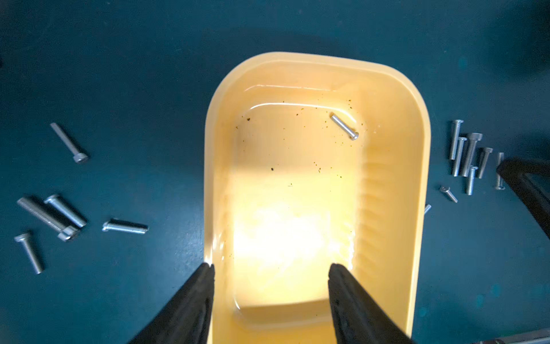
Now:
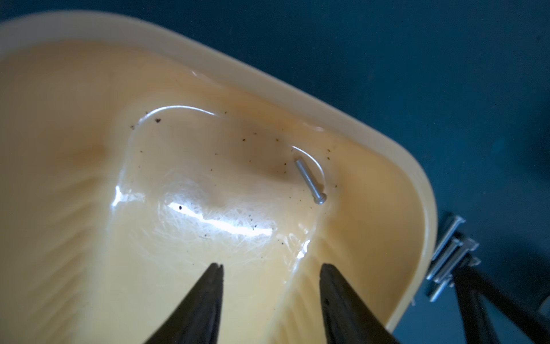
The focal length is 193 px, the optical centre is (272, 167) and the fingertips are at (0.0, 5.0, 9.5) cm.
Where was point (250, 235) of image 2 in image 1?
[318, 176]
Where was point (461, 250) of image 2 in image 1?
[472, 143]
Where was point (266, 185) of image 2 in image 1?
[318, 139]
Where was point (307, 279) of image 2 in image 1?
[367, 195]
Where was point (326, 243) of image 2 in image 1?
[369, 165]
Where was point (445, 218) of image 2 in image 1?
[449, 126]
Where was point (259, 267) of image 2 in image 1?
[330, 196]
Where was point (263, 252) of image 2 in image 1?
[330, 187]
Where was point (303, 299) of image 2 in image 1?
[370, 210]
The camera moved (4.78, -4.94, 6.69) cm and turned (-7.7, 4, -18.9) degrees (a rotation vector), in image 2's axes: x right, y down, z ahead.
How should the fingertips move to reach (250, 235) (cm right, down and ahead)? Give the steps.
Same point in image 1: (318, 176)
Lens distortion: small
With the camera's turn undone = (318, 176) rotated by (7.7, -4, 18.9) degrees = (303, 163)
Shift in y = 163 - 235 = -72 px
Pixels from centre = 163 - 167 = -4 px
Depth = (focal length * move down - pixels from centre * move ahead) / shift = (193 * (-4.94) - (-4) * 6.69) / (-72) = (-953.42 - (-26.76)) / (-72) = -926.66 / (-72) = 12.9 cm
Right of the camera ~ -1.5 cm
Down from the camera ~ 4.3 cm
Offset = (right, down, depth) - fingertips = (-1.5, 4.3, 12.9) - (0.0, 5.0, 9.5) = (-1.5, -0.7, 3.4) cm
Would closing now pinch that exact spot? no
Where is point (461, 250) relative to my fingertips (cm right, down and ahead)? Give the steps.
Same point in image 1: (472, 143)
Lens distortion: small, but non-square pixels can throw off triangulation
Estimated depth ~ 17.0 cm
Right of the camera ~ 16.7 cm
Down from the camera ~ 6.9 cm
Offset = (right, down, depth) - fingertips = (16.7, 6.9, 17.0) - (0.0, 5.0, 9.5) = (16.7, 1.9, 7.5) cm
Would closing now pinch that exact spot? no
